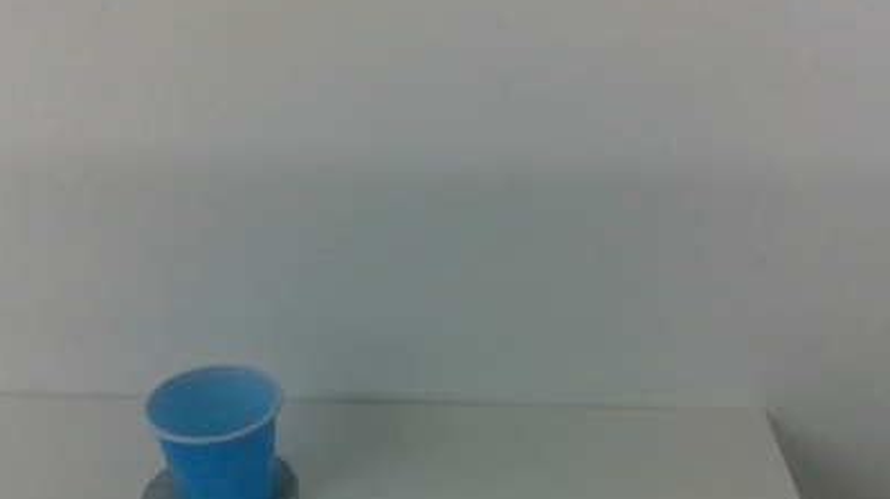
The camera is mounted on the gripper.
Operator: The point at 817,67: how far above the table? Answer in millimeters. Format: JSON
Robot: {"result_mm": 232}
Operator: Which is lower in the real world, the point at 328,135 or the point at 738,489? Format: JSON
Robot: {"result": "point at 738,489"}
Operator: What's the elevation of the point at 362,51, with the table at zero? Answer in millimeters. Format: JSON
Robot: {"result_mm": 241}
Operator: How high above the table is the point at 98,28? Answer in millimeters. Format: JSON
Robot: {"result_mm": 252}
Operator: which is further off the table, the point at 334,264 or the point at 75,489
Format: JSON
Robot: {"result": "point at 334,264"}
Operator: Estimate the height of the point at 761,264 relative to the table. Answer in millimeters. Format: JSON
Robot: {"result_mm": 111}
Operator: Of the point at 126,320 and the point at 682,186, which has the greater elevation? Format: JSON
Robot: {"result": "point at 682,186"}
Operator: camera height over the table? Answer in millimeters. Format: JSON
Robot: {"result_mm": 393}
